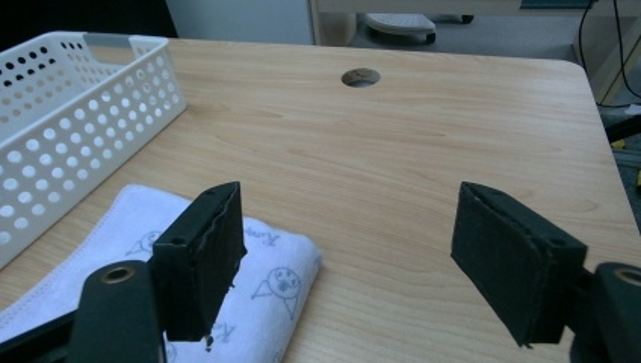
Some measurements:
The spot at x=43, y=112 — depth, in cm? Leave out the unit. 42.9
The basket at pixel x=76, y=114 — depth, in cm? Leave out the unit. 28.3
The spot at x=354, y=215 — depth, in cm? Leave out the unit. 26.1
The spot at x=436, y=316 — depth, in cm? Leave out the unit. 19.9
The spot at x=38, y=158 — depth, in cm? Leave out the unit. 26.4
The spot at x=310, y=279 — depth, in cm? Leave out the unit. 20.7
